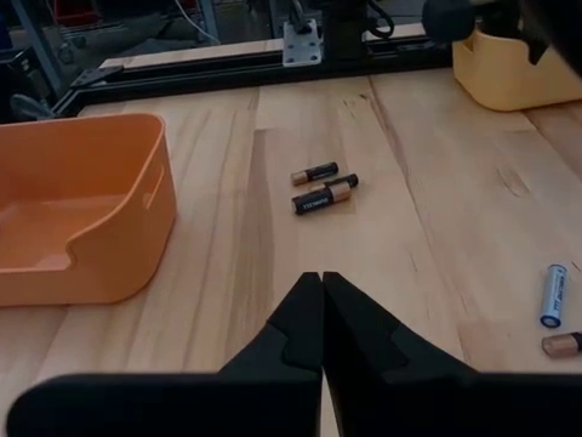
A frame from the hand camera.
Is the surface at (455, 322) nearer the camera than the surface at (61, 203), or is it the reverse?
The surface at (455, 322).

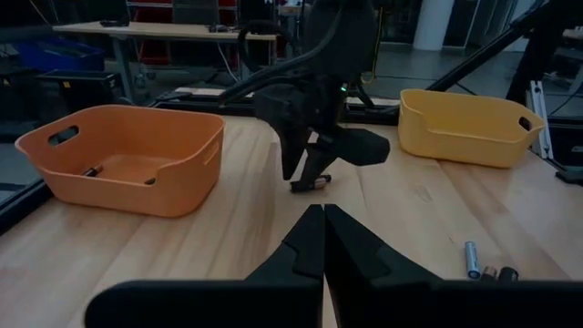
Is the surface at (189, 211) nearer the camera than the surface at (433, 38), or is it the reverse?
The surface at (189, 211).

